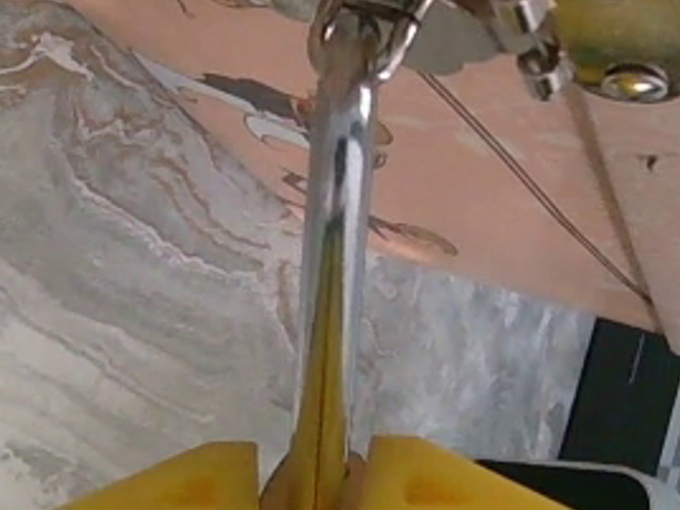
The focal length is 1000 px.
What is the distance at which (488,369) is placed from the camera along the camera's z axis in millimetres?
333

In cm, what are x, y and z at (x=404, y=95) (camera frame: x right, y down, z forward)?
(0.7, -1.8, 11.3)

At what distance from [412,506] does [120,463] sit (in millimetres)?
98

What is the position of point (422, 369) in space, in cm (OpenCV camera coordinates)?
(2.2, 3.0, 27.9)

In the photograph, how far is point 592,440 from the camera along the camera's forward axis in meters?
0.453

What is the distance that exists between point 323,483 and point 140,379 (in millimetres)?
90

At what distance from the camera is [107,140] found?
0.142 m

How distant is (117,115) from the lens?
142 mm

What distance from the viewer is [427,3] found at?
86mm

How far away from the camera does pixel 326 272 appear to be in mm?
77

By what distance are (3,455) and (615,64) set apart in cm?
10.0

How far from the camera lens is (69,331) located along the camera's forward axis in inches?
5.74

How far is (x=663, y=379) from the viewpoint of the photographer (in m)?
0.446

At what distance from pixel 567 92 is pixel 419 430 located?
202 mm

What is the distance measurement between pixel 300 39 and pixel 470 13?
28 millimetres

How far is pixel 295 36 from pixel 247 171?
0.067m

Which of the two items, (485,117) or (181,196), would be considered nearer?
(485,117)

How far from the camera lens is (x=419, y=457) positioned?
0.088m

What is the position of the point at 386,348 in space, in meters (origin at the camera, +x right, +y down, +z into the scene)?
(0.011, 0.023, 0.253)

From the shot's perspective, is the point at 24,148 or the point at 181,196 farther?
the point at 181,196
